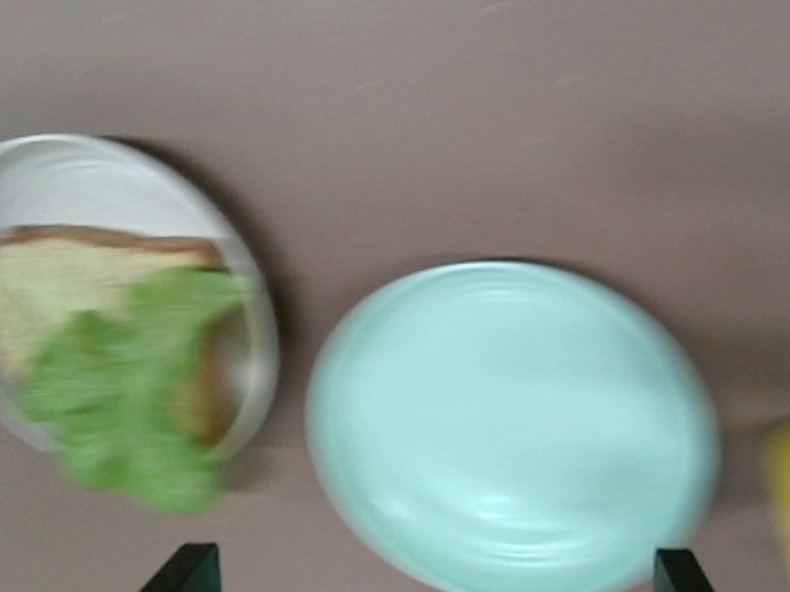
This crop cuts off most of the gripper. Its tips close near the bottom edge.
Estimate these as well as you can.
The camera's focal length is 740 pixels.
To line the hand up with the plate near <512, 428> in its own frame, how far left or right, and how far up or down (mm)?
The gripper should go 23 mm to the right and 37 mm down.

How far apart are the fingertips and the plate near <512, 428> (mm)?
Distance is 231 mm.

